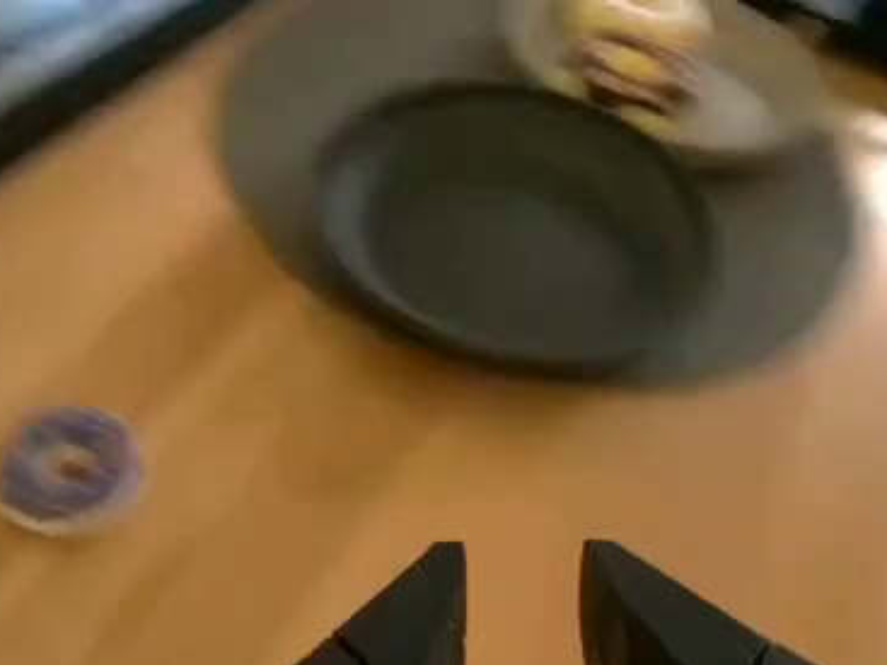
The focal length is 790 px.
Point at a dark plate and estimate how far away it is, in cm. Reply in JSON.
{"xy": [516, 233], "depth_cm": 39.8}
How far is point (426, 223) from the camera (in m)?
0.392
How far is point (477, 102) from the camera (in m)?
0.420
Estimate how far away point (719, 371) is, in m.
0.373
